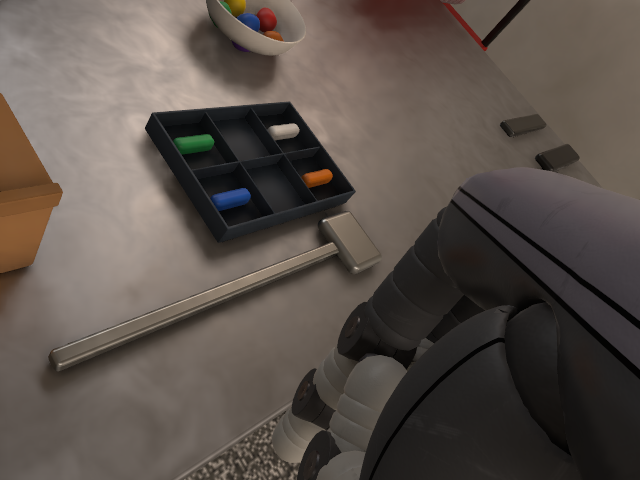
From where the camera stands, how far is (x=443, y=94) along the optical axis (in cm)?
112.6

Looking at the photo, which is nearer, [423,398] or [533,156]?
[423,398]

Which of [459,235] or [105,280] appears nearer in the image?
[459,235]

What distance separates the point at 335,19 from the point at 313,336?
708 mm

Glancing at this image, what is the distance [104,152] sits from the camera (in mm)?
561

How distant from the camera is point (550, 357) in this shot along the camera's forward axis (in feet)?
0.231

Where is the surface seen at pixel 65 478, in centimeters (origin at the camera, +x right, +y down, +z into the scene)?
(-17.6, 16.5, 38.0)

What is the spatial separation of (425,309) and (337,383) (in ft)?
0.106

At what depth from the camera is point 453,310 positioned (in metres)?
0.148

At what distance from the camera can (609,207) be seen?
8.2 centimetres

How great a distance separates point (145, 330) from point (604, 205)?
43.0 centimetres

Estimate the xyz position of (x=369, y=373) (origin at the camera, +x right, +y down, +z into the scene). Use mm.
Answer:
(11, 31, 126)

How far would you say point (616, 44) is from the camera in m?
2.418

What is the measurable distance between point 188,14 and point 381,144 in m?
0.346

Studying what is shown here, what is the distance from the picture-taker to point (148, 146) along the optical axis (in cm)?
59.9

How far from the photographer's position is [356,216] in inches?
28.76

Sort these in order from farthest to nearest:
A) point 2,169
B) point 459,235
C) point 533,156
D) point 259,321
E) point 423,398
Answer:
point 533,156, point 259,321, point 2,169, point 459,235, point 423,398

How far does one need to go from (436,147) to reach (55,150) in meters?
0.646

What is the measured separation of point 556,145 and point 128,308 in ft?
3.811

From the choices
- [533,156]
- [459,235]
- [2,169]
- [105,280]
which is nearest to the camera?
[459,235]

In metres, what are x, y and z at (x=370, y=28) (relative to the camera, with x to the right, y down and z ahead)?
(0.103, -0.431, 1.115)

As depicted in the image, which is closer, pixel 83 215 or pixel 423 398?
pixel 423 398

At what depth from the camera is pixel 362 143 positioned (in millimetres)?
844
